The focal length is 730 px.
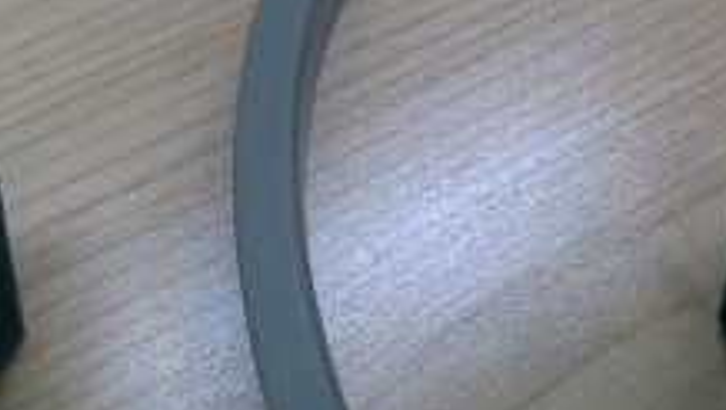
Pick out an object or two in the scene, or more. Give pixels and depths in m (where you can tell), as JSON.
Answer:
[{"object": "wooden table", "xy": [624, 111], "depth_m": 0.111}, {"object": "grey ring", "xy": [278, 225]}]

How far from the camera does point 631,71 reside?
11.4cm

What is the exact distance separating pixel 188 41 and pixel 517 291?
6.2 cm

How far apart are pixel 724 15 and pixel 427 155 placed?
0.056m

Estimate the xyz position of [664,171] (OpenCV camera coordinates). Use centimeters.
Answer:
(4.4, -0.5, 10.8)

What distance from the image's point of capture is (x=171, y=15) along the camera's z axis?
4.46 inches

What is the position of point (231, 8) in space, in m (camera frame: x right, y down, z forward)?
(-0.021, -0.031, 0.114)

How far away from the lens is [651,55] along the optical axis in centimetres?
11.6

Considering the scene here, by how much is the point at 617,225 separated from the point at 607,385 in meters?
0.023

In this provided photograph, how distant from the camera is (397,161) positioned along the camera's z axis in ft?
0.347

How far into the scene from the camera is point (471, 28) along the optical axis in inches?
4.55

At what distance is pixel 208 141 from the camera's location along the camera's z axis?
0.346ft

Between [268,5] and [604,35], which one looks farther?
[604,35]

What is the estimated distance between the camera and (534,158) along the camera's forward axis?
0.107 meters

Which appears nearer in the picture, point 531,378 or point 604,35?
point 531,378

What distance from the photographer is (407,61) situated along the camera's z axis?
0.112m
